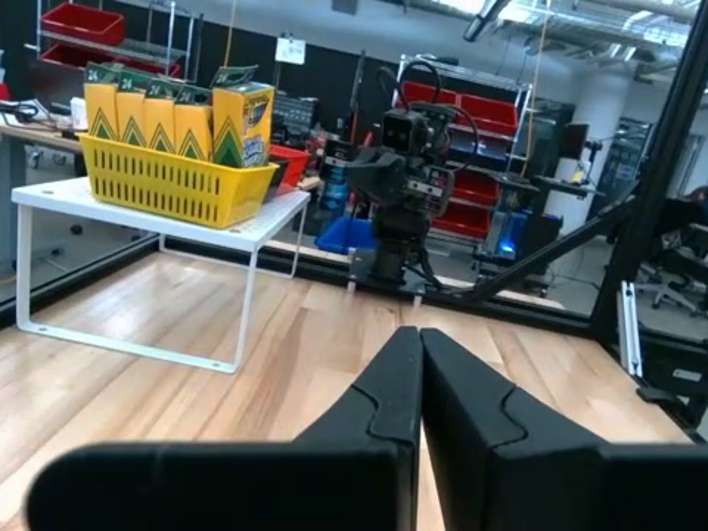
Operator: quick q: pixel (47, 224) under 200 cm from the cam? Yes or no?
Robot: No
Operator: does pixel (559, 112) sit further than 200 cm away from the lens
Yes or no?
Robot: Yes
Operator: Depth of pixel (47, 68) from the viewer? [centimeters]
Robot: 239.8 cm
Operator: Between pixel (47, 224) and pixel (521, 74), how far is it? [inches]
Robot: 145.7 in
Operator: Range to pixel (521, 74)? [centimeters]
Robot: 394.3 cm
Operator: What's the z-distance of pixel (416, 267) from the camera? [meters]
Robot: 0.842 m
